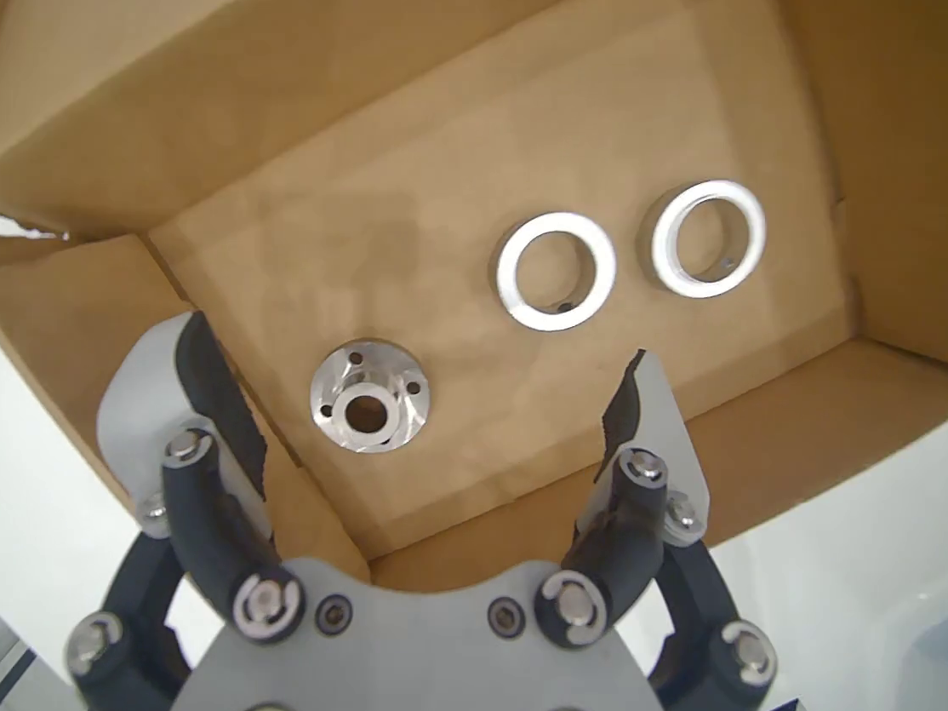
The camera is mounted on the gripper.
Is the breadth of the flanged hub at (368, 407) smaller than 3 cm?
nope

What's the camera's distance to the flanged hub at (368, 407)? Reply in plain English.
Relative to the camera, the flanged hub at (368, 407) sits at a depth of 0.187 m.

